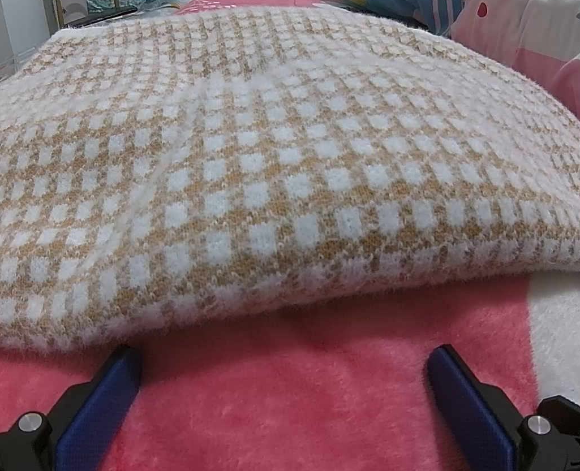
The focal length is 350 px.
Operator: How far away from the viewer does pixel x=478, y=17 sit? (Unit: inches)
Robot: 16.7 in
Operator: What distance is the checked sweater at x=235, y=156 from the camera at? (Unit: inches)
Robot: 4.5 in
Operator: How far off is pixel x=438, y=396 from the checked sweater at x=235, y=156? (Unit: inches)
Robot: 4.0 in
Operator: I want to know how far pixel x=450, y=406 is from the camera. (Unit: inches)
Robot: 3.4 in
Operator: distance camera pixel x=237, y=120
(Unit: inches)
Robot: 5.2 in
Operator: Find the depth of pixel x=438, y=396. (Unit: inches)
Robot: 3.6 in
